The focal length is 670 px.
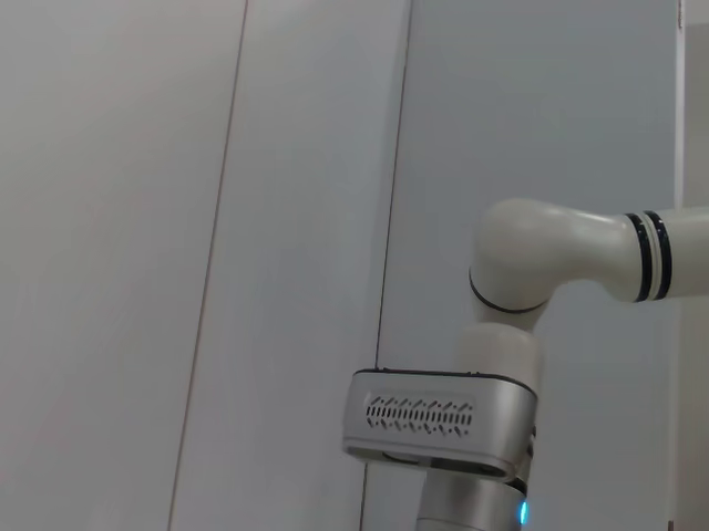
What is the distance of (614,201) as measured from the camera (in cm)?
85.9

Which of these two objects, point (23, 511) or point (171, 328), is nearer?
point (23, 511)

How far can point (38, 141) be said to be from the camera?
0.504 metres

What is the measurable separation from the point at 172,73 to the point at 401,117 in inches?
19.49

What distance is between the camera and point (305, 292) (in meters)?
0.822

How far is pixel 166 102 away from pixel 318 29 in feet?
0.983

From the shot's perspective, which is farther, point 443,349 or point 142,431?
point 443,349

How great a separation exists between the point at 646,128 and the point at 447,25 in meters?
0.353

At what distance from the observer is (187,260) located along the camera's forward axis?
2.106 feet

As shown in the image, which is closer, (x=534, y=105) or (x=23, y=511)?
(x=23, y=511)

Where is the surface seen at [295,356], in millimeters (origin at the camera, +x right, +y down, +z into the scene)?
(-62, 105, 800)

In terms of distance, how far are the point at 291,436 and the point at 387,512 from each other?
22.2 centimetres

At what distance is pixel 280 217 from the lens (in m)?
0.778

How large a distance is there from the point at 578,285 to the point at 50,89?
0.641m

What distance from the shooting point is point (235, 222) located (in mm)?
705

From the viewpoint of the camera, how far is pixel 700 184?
1.674 meters

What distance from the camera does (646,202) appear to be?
83.8 cm

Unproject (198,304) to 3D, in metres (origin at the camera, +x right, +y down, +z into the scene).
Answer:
(-0.144, 0.035, 0.656)

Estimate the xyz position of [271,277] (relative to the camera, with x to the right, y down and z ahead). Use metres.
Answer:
(-0.085, 0.010, 0.762)

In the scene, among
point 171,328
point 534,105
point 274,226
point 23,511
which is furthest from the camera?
point 534,105

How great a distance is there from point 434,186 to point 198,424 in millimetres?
518

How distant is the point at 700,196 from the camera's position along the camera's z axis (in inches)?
65.68

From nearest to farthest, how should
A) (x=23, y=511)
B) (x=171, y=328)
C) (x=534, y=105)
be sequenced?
(x=23, y=511) < (x=171, y=328) < (x=534, y=105)
